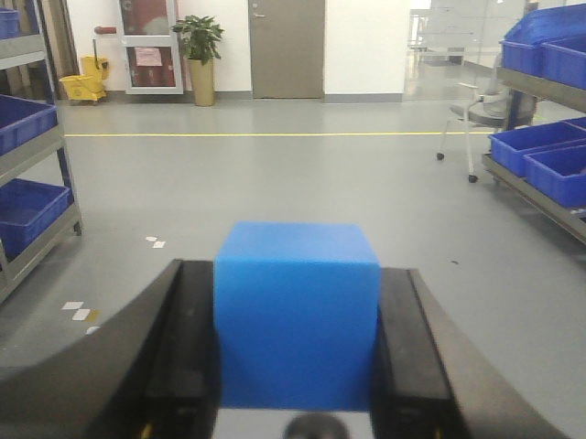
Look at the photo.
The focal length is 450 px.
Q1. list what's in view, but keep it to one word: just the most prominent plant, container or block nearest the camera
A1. block

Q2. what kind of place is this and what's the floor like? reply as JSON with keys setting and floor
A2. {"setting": "indoor storage or warehouse-type room", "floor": "smooth grey"}

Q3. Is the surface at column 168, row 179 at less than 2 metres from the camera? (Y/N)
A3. N

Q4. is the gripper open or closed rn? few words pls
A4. closed on an object

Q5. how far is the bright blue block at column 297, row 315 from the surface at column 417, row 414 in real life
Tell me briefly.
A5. Somewhere around 0.04 metres.

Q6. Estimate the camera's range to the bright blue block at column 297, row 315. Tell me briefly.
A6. Approximately 0.11 metres.

